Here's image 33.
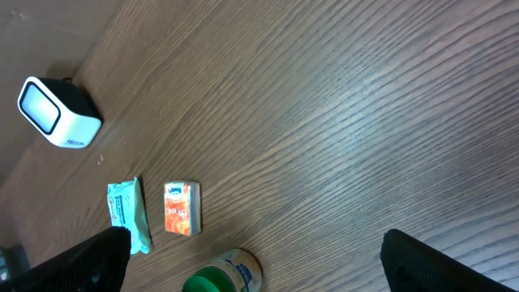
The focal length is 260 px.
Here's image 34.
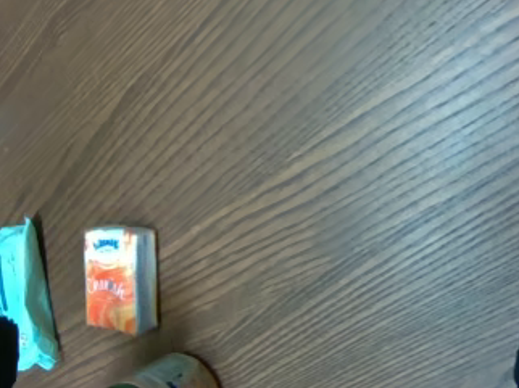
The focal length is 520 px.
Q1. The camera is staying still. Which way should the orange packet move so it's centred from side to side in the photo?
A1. right

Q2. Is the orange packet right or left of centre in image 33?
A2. left

